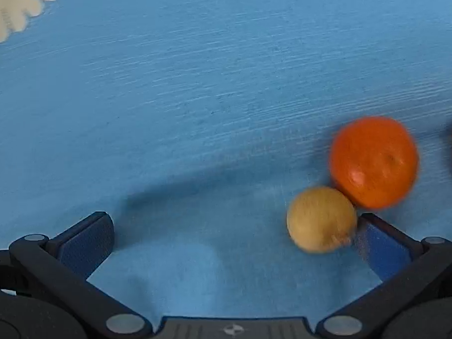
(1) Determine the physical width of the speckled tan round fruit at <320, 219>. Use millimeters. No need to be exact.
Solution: approx. 28 millimetres
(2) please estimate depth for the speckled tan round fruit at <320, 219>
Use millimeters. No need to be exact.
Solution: approx. 135 millimetres
